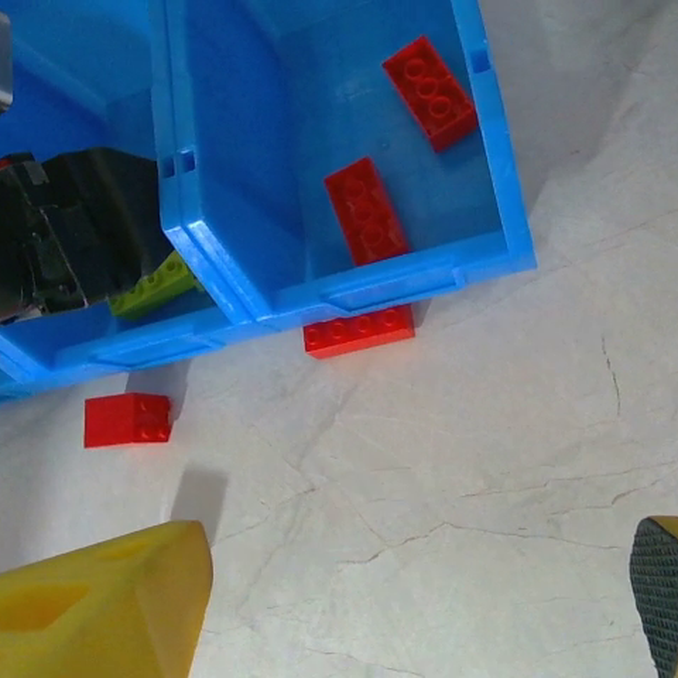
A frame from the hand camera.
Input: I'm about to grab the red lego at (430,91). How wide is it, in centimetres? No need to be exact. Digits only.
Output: 3
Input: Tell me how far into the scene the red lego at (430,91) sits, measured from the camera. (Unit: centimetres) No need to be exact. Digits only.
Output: 34
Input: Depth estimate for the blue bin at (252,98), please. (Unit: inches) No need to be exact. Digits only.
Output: 13
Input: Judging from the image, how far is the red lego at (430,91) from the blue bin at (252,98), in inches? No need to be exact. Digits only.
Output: 4
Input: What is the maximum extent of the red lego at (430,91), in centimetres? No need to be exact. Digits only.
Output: 7
